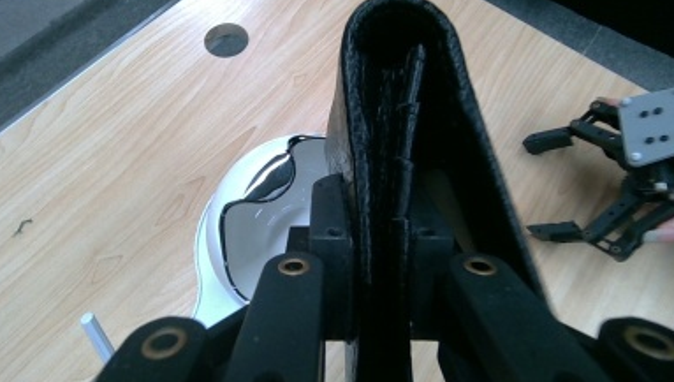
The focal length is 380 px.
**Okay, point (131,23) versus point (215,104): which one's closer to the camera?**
point (215,104)

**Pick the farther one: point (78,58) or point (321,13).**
point (78,58)

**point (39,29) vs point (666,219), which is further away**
point (39,29)

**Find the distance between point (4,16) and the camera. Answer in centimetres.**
111.6 centimetres

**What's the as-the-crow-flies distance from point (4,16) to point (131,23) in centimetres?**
37.3 centimetres

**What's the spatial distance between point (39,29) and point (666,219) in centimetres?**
150.1 centimetres

